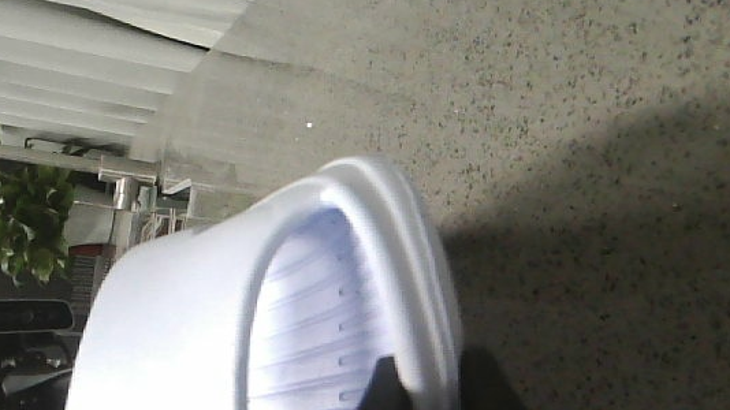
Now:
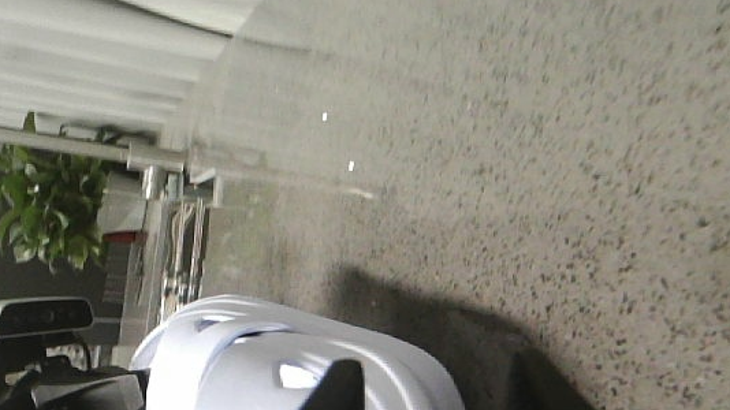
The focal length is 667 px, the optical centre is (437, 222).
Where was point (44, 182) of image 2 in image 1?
[8, 194]
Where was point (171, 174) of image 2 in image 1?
[143, 185]
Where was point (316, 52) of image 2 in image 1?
[299, 64]
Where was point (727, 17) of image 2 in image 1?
[694, 29]
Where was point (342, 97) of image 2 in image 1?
[327, 106]
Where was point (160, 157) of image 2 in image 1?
[132, 169]
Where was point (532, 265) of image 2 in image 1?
[520, 254]
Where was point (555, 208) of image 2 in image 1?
[541, 201]
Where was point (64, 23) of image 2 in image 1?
[38, 35]
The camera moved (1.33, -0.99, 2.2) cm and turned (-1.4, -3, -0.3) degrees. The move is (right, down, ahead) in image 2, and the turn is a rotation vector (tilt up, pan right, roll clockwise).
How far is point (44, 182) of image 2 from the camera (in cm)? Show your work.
Same point in image 1: (8, 194)
Lens distortion: small
Corrected for the turn = (8, 194) rotated by (1.4, 3, 0.3) degrees = (55, 177)
Shift in x = 55 - 44 = 11 px
Pixels from centre = 55 - 437 = -382 px
Depth = (focal length * move right - pixels from centre * move ahead) / shift = (667 * 1.33 - (-382) * 2.2) / 11 = (887.11 - (-840.4)) / 11 = 1727.51 / 11 = 157.0 cm
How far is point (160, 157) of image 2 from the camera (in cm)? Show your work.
Same point in image 1: (132, 169)
Lens distortion: small
Corrected for the turn = (132, 169) rotated by (1.4, 3, 0.3) degrees = (173, 152)
Shift in x = 173 - 160 = 13 px
Pixels from centre = 173 - 437 = -264 px
Depth = (focal length * move right - pixels from centre * move ahead) / shift = (667 * 1.33 - (-264) * 2.2) / 13 = (887.11 - (-580.8)) / 13 = 1467.91 / 13 = 112.9 cm
